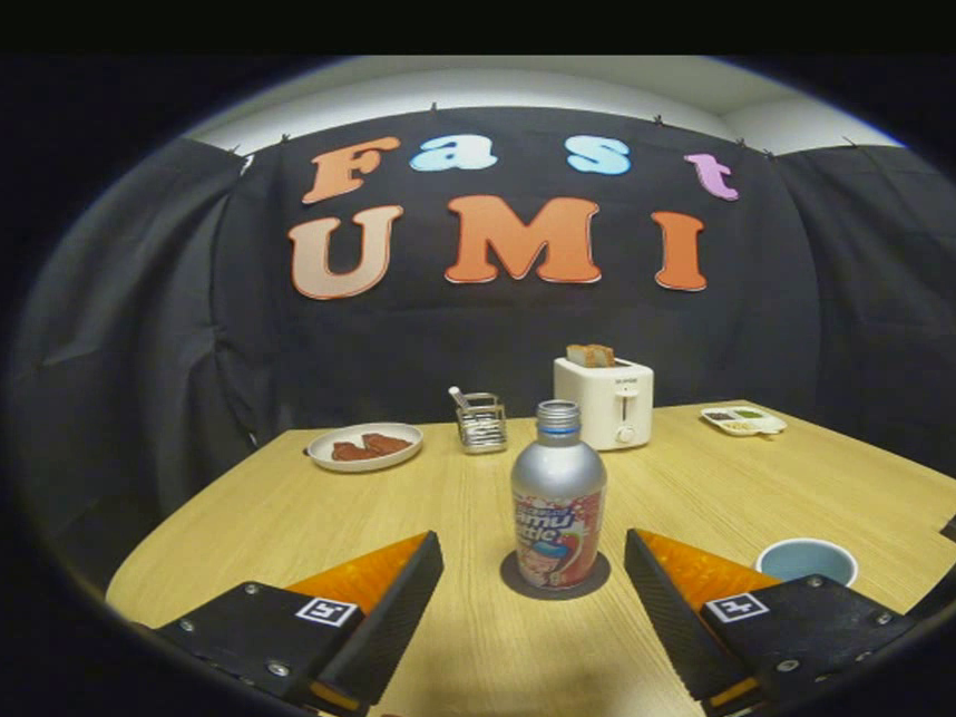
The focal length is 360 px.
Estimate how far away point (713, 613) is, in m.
0.071
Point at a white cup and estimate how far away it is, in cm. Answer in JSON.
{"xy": [792, 560], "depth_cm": 17.4}
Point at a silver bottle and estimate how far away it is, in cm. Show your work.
Position in the image: (559, 471)
Edge pixels: (513, 495), (605, 495)
Span in pixels = 605 - 513 = 92 px
Physical span ≈ 6.0 cm
Distance = focal length · physical span / span in pixels = 360 · 6.0 / 92 = 23.5 cm
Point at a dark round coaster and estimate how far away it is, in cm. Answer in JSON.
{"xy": [509, 573], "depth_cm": 28.5}
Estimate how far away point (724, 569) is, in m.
0.102
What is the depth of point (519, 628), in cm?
22.3
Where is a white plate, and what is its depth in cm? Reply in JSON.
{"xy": [351, 434], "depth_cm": 60.6}
